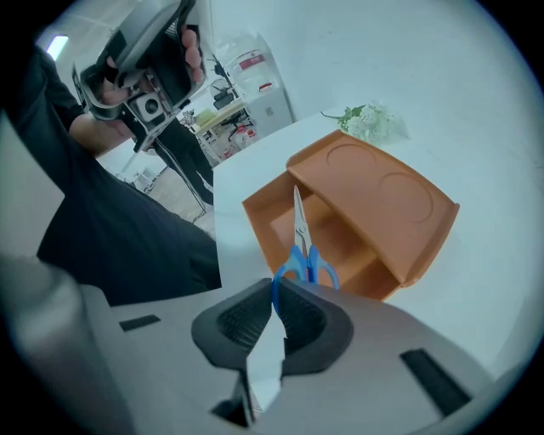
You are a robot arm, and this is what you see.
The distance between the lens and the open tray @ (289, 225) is 23 cm.
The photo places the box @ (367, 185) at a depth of 15 cm.
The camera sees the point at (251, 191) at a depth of 33 cm.
